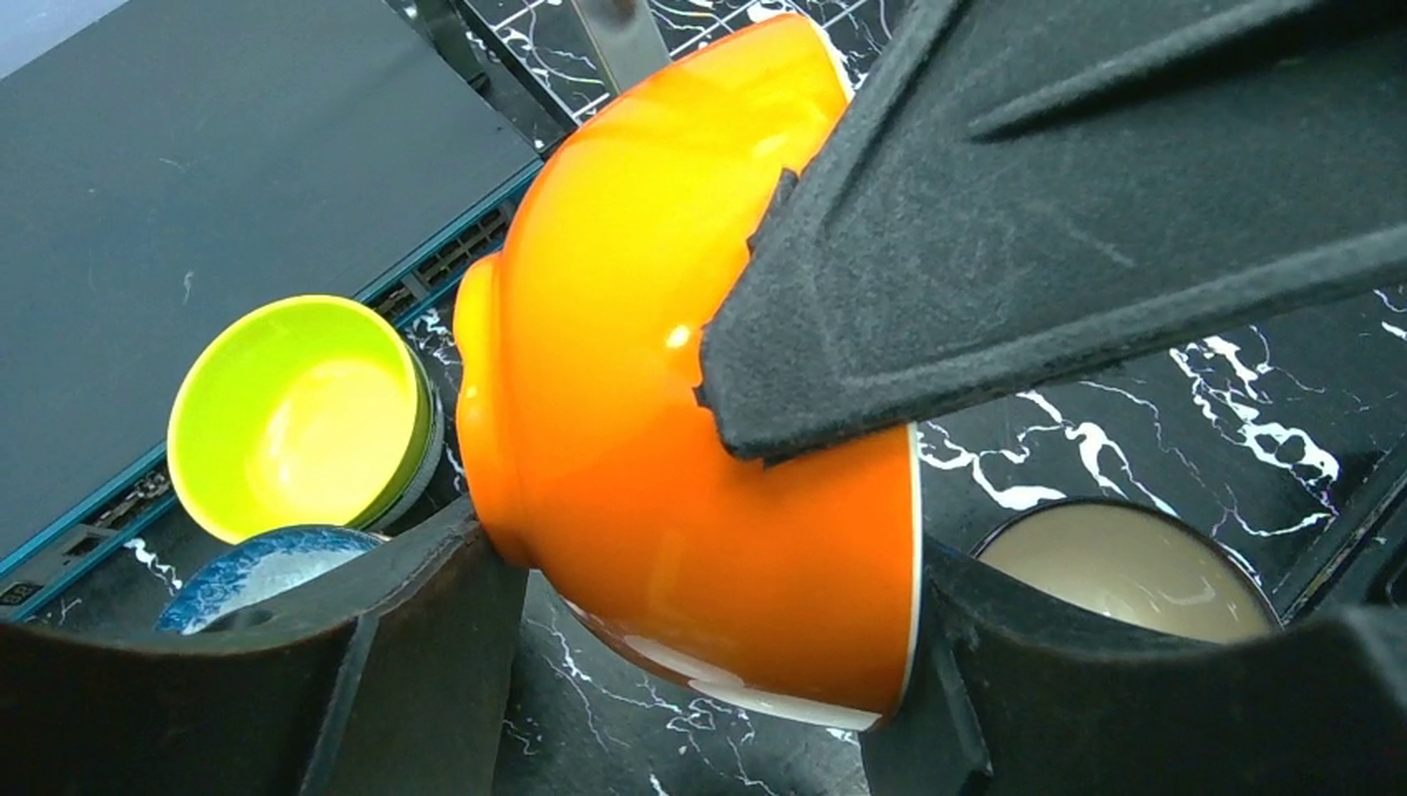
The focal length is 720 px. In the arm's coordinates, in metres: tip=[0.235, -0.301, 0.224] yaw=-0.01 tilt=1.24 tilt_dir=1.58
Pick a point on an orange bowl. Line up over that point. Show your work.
Orange bowl: at (725, 563)
Going straight down, the gripper lands at: (679, 490)
Offset right in the picture: about 0.010 m
Offset up in the picture: about -0.024 m
Picture right, in the arm's axes = (cos(yaw), sin(yaw)) = (cos(-0.01), sin(-0.01)) = (1.000, -0.010)
Picture up, in the arm's axes = (-sin(yaw), cos(yaw)) = (0.010, 1.000)
Move = offset right * picture right + offset up * picture up = 0.010 * (1.000, -0.010) + (-0.024) * (0.010, 1.000) = (0.010, -0.024) m
Goal = tip + move = (0.235, -0.301) + (0.010, -0.024) = (0.245, -0.325) m
Distance to move = sqrt(0.010^2 + (-0.024)^2) = 0.026 m
Already lined up (within 0.02 m)? 0.026 >= 0.02, so no
